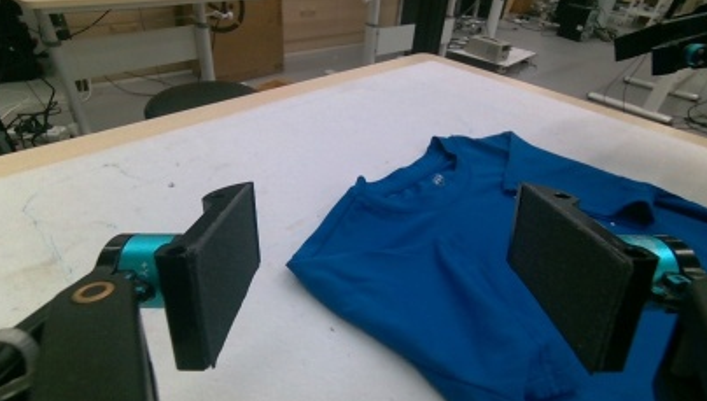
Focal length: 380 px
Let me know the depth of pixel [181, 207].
roughly 0.292 metres
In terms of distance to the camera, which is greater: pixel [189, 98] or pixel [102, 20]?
pixel [102, 20]
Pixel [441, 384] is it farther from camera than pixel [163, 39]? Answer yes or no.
no
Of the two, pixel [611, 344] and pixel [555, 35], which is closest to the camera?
pixel [611, 344]
